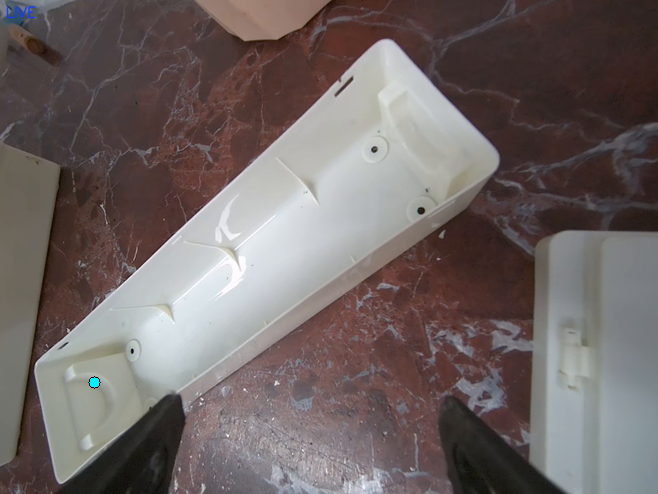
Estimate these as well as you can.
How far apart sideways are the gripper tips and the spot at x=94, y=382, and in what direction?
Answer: 191 mm to the left
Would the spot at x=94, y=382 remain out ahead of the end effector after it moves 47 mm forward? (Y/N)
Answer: Y
